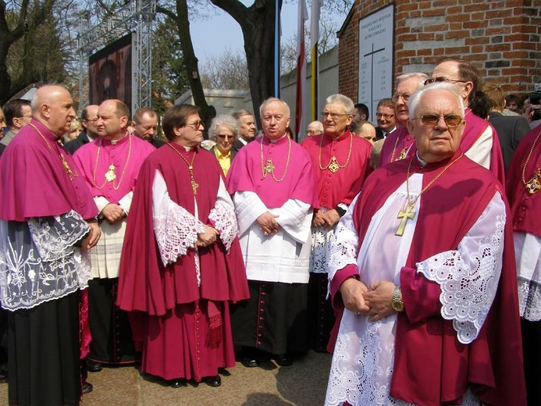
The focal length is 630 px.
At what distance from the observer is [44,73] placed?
87.8ft

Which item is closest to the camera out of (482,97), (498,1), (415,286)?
(415,286)

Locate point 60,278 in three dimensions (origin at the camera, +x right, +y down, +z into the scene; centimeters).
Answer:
(-132, 47, 397)

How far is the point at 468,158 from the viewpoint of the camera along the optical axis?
2.85m

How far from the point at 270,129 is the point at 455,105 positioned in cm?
269

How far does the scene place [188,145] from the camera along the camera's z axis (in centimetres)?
486

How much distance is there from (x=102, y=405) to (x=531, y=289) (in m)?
2.95

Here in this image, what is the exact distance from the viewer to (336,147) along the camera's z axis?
217 inches

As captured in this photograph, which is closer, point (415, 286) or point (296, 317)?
point (415, 286)

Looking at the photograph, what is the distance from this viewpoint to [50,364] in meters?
3.96

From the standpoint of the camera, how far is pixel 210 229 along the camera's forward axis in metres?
4.66

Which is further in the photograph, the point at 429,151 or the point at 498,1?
the point at 498,1

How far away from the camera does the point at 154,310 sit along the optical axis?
4.58 meters

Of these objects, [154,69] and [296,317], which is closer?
[296,317]

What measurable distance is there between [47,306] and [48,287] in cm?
12

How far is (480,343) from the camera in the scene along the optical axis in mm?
2635

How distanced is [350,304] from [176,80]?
33939mm

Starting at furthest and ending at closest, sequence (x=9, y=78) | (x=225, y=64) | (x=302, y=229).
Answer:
(x=225, y=64) > (x=9, y=78) > (x=302, y=229)

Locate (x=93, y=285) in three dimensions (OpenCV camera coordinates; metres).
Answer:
(-1.47, 0.68, 5.23)

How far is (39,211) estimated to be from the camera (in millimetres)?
3801

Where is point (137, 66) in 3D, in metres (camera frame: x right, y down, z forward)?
(-3.48, -3.56, 16.47)

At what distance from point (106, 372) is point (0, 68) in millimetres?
20240

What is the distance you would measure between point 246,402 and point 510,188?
231 centimetres
